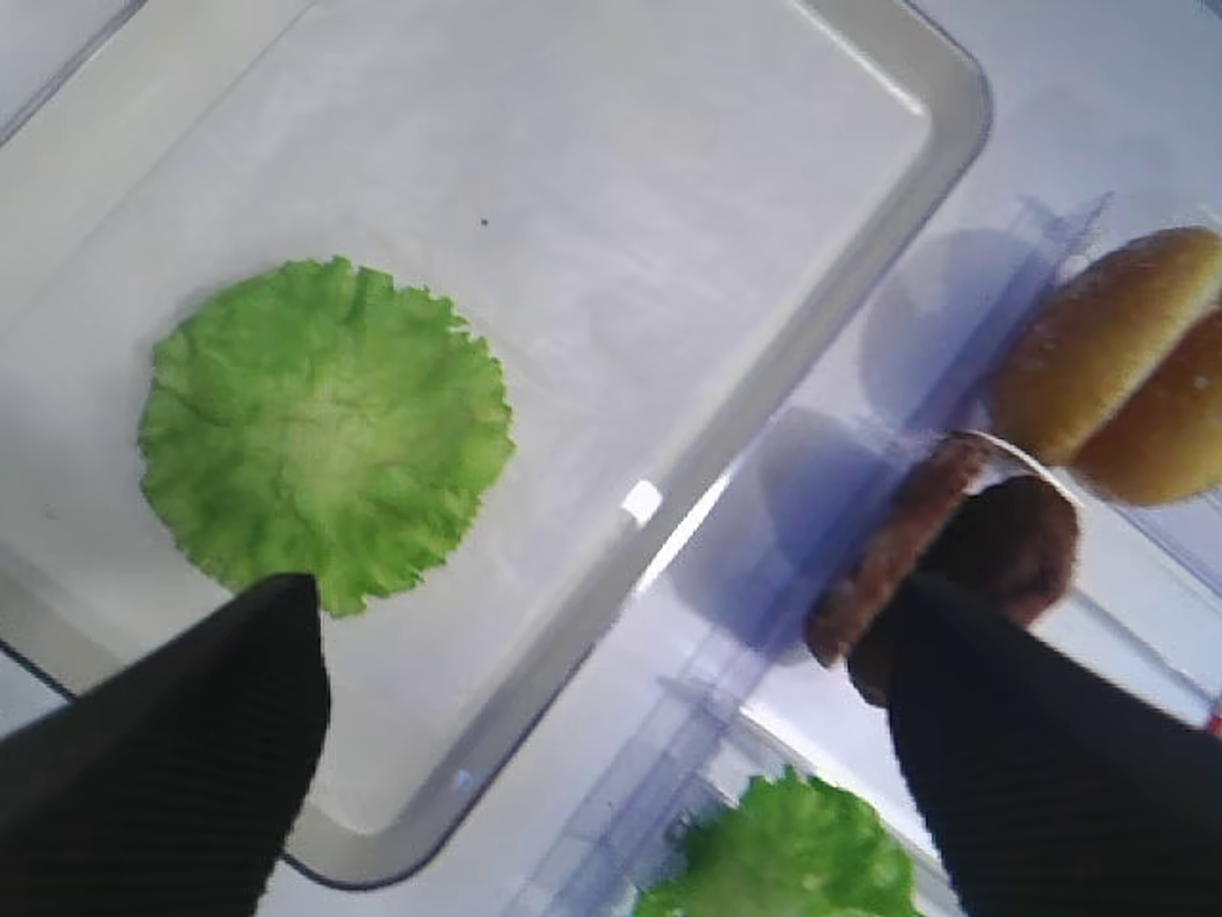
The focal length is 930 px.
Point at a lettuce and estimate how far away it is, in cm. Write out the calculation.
Pixel: (325, 425)
Edges: (183, 553), (457, 318)
Size in pixels = √((457 - 183)² + (553 - 318)²) = 361 px
Real size ≈ 11.4 cm
Distance from the camera = focal length × real size / size in pixels = 930 × 11.4 / 361 = 29.4 cm
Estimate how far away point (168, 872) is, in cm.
8.2
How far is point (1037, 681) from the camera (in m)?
0.090
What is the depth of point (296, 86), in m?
0.330
